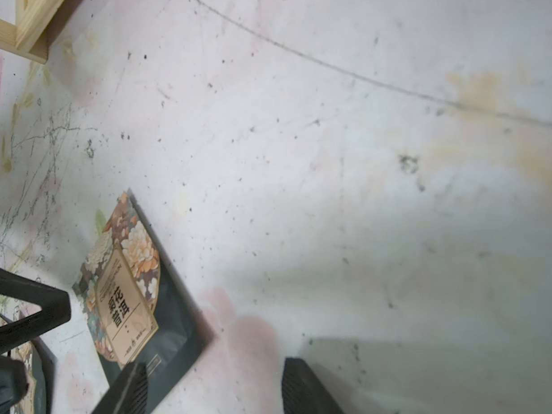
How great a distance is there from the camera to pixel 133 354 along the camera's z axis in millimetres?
145

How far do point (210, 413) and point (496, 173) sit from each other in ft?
0.393

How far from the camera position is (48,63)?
0.713 ft

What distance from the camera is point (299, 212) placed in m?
0.104

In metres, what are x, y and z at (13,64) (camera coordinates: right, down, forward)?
(-0.278, -0.143, 0.268)

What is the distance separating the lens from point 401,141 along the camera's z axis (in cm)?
9.1

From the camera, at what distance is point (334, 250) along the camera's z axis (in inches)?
3.87

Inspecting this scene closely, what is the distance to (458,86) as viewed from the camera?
85mm

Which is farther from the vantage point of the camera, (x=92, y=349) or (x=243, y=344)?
(x=92, y=349)

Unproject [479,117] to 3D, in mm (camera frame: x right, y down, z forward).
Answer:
(46, -20, 83)

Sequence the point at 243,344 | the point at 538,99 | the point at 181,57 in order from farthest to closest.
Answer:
the point at 181,57 > the point at 243,344 > the point at 538,99

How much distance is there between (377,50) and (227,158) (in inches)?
2.31

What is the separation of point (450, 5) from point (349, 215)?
0.181ft

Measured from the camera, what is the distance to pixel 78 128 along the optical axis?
0.186 m

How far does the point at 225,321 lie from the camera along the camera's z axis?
11.8cm

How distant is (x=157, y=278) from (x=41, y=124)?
0.627ft

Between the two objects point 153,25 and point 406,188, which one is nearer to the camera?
point 406,188

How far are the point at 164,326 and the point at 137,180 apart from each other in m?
0.070

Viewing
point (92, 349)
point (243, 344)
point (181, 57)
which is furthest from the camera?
point (92, 349)

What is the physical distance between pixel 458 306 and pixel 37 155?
29.2 centimetres

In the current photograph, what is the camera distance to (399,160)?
0.091 metres

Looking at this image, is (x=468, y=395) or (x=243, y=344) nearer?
(x=468, y=395)

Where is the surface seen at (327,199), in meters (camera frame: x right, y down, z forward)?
(0.015, -0.002, 0.100)
